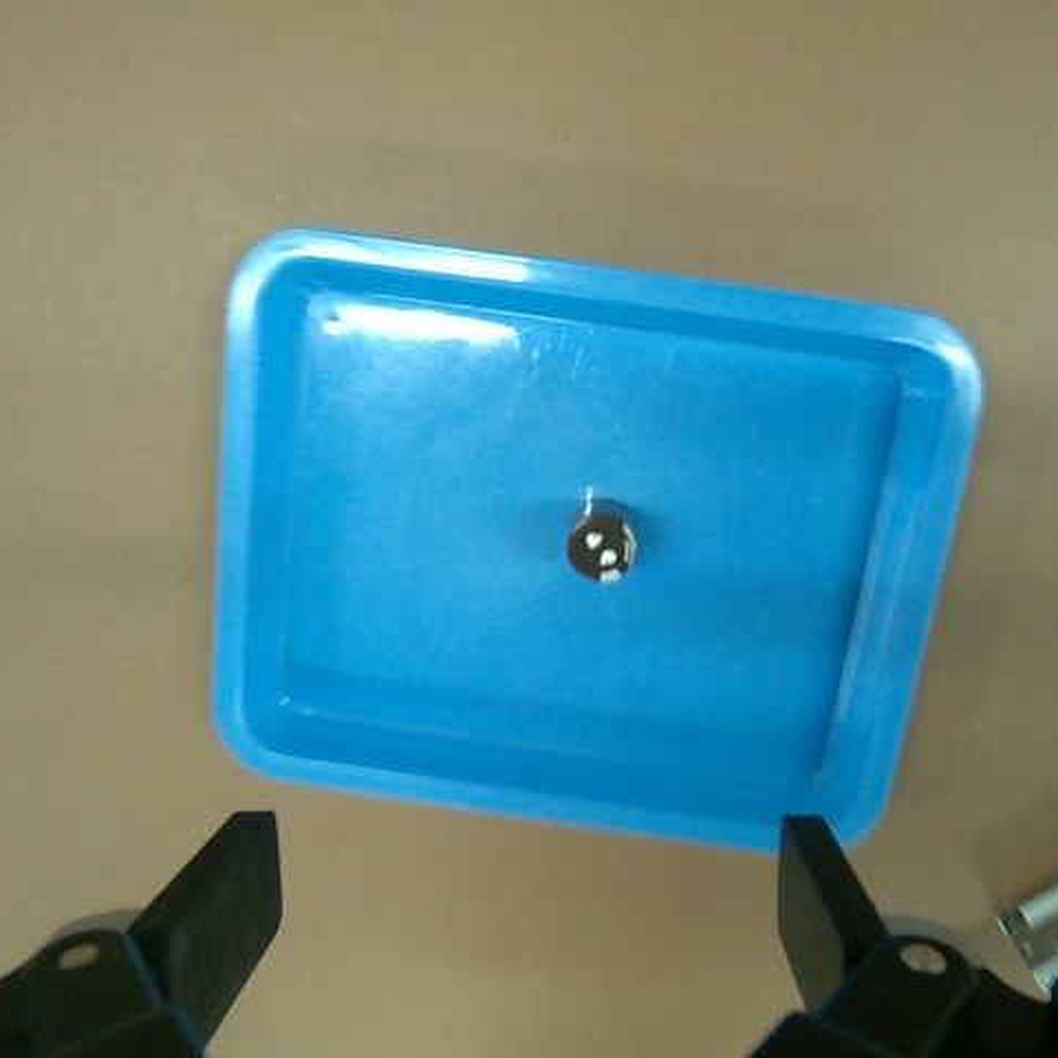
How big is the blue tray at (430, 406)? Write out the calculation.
Actual size ≈ 33.5 cm
Opposite edges: (221, 494), (935, 594)
Apparent size = √((935 − 221)² + (594 − 494)²) = 721 px
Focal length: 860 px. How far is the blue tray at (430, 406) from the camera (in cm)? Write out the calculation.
Depth = focal length × actual size / apparent size = 860 × 33.5 / 721 = 40.0 cm
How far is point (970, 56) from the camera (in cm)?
36.8
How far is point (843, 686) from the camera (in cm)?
43.0
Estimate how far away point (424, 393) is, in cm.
40.7
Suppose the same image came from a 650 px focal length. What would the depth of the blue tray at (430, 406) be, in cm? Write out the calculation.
Depth = focal length × actual size / apparent size = 650 × 33.5 / 721 = 30.2 cm
